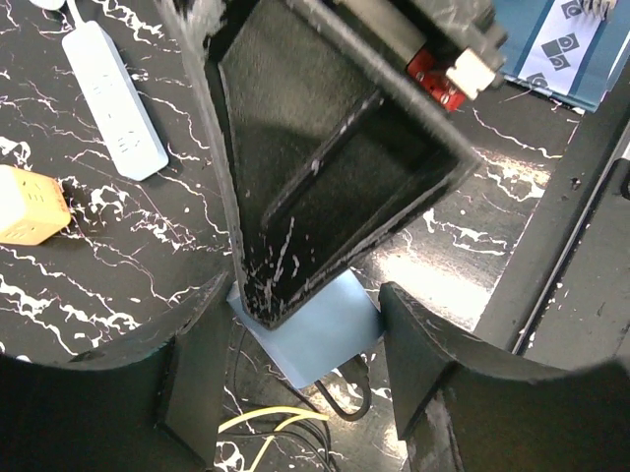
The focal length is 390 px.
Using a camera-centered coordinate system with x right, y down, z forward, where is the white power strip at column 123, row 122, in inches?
(-7.4, -4.5, 14.7)
